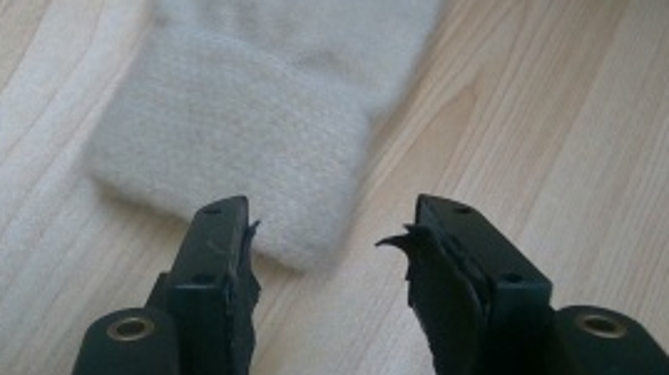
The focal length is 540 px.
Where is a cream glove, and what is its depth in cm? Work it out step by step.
Pixel: (267, 127)
Endpoints: (152, 16), (386, 116)
Size in pixels = sqrt((386 - 152)^2 + (116 - 16)^2) = 254 px
True size ≈ 8.3 cm
Depth = focal length * true size / size in pixels = 540 * 8.3 / 254 = 17.6 cm
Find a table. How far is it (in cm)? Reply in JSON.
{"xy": [575, 103], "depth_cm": 19.9}
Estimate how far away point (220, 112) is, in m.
0.16
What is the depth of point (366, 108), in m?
0.18
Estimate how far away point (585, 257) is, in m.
0.18
